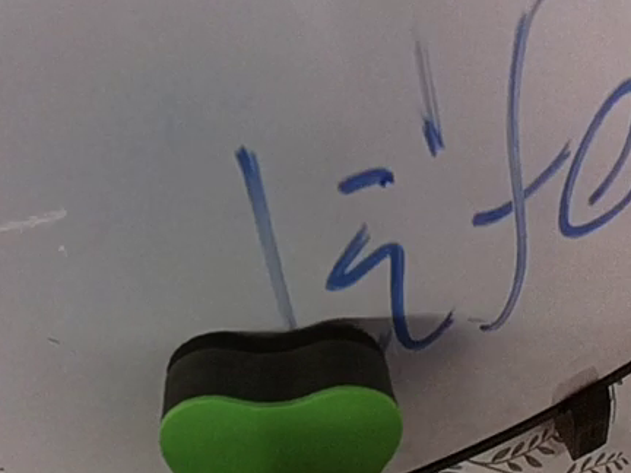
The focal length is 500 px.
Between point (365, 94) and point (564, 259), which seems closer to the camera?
point (365, 94)

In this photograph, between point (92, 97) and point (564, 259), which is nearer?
point (92, 97)

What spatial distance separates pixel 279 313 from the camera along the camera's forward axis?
0.083 m

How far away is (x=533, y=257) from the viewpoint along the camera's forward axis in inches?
3.47

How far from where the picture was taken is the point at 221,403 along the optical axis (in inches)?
2.71

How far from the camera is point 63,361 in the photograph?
8.1 cm

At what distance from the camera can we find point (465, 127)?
0.070m

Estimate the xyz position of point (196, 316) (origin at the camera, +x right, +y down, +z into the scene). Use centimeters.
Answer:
(-2.0, 1.3, 8.0)

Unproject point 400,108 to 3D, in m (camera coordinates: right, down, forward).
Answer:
(0.012, -0.017, 0.066)

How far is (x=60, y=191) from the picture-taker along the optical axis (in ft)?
0.210

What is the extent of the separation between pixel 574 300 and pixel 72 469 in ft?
0.400

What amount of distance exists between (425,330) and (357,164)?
0.040 m

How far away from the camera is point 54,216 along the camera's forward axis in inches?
2.59

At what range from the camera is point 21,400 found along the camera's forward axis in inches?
3.34

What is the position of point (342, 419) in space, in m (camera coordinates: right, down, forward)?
(0.004, 0.028, 0.072)

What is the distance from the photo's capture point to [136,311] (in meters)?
0.078

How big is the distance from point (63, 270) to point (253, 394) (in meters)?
0.035

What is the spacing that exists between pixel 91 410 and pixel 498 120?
92 millimetres

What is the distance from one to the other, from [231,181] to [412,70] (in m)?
0.029
